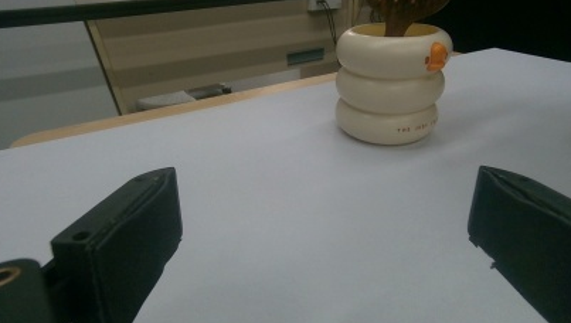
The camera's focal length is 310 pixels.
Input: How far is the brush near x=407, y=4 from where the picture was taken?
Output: 0.270 m
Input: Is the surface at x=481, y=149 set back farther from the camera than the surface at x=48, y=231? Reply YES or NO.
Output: YES
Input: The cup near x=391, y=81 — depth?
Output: 0.263 m
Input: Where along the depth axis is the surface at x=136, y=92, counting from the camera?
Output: 1.319 m
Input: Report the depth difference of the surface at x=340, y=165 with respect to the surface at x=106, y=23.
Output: -0.873 m
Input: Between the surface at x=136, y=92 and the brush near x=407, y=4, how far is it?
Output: 1.295 m
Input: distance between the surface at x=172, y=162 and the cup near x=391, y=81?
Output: 0.214 m
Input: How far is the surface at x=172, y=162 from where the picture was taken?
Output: 0.295 m
